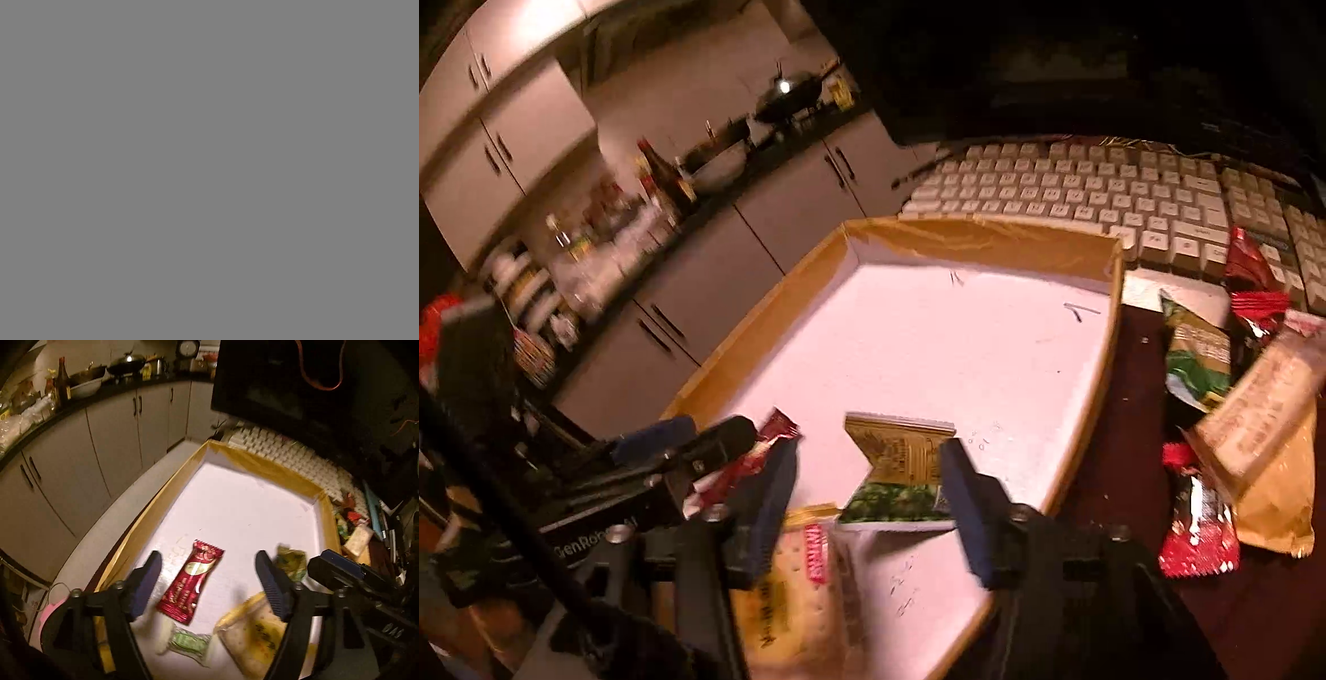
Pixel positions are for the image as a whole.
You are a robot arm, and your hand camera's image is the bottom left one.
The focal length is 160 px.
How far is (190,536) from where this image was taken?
7.19 inches

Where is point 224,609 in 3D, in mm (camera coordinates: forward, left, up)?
(137, -16, -94)

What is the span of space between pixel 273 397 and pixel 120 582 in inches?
15.98

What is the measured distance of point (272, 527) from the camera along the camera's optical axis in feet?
0.689

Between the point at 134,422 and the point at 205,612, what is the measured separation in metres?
1.107

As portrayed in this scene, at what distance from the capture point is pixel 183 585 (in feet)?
0.451

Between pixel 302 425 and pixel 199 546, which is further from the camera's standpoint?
pixel 302 425

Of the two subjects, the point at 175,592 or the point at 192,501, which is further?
the point at 192,501

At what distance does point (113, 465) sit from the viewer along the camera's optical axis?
34.42 inches

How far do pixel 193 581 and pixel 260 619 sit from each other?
0.074 metres

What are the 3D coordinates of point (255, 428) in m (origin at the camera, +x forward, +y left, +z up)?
(0.322, -0.109, 0.192)

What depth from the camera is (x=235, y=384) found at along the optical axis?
0.274 meters

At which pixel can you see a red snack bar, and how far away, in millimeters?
(191,586), 138 millimeters

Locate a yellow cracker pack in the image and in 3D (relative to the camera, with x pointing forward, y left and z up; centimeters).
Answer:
(257,635), at (10.4, -4.2, -10.6)

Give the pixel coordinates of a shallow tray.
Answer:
(262,466)

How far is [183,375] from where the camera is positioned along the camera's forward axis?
1092mm

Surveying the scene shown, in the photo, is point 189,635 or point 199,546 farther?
point 199,546

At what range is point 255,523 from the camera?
0.689 feet

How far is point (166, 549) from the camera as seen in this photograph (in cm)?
16.7

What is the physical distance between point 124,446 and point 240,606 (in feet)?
3.574

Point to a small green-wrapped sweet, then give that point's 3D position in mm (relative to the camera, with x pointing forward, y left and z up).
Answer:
(188,645), at (95, 15, -104)
